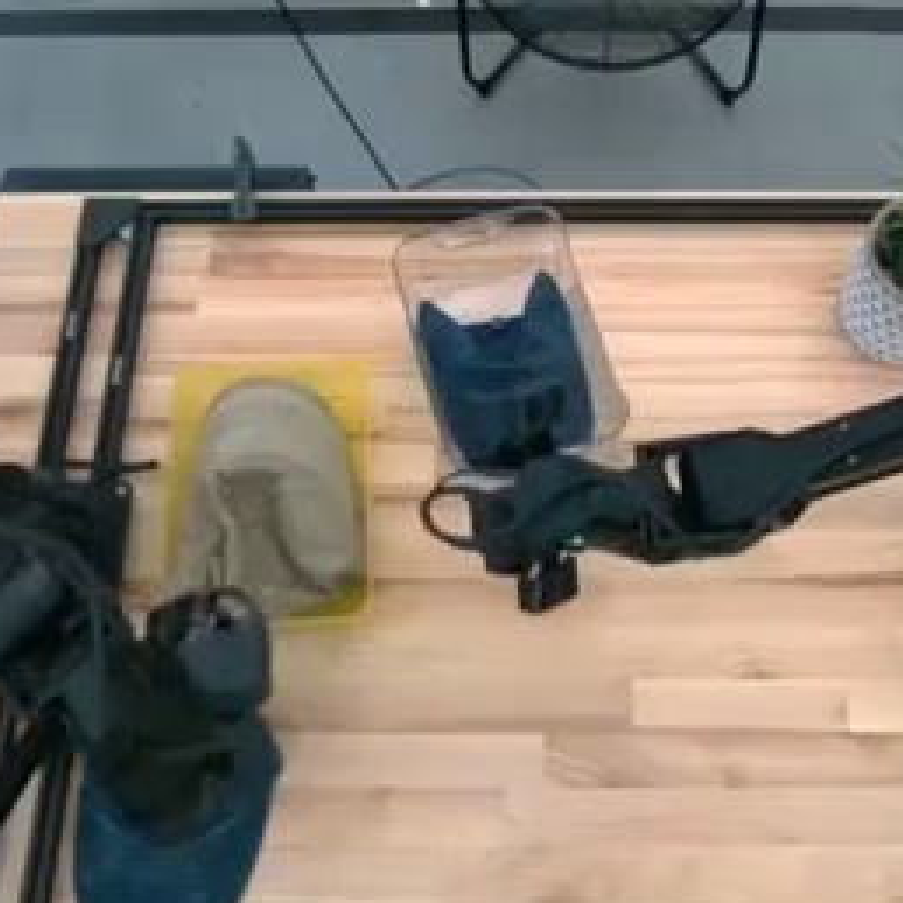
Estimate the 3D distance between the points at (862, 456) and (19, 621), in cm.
51.7
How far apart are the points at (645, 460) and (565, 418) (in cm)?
11.1
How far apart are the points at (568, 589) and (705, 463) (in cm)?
19.6
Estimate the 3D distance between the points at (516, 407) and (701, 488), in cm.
15.9
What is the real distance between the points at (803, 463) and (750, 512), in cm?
4.6
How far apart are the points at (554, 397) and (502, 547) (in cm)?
12.2
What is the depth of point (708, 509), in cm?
73.8
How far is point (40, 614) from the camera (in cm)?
65.2
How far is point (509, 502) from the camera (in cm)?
79.8
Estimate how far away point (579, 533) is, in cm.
72.2
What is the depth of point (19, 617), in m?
0.645
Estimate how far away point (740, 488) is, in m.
0.733
